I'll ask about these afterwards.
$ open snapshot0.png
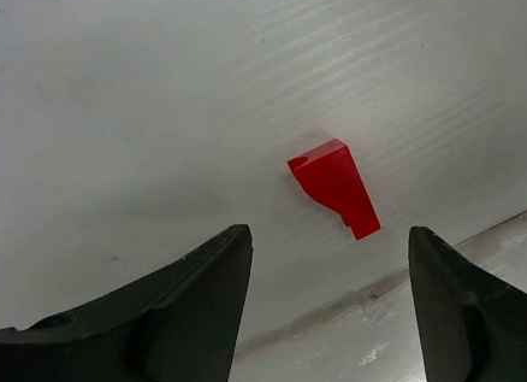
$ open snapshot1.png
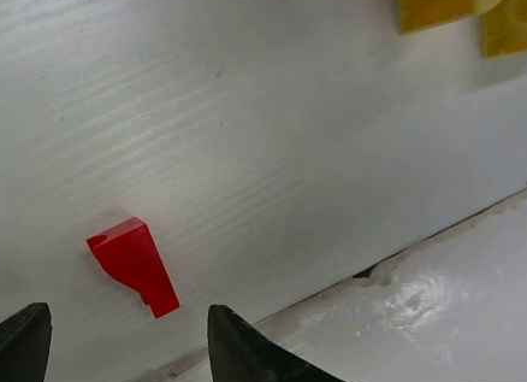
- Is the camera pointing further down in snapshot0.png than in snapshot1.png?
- Yes
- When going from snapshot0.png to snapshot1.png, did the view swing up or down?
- Up
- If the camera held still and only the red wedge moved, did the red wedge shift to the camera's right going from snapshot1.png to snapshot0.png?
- Yes
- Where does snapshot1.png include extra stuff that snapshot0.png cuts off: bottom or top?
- Top
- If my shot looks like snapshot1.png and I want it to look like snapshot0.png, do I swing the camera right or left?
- Left
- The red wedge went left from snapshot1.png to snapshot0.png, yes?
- No
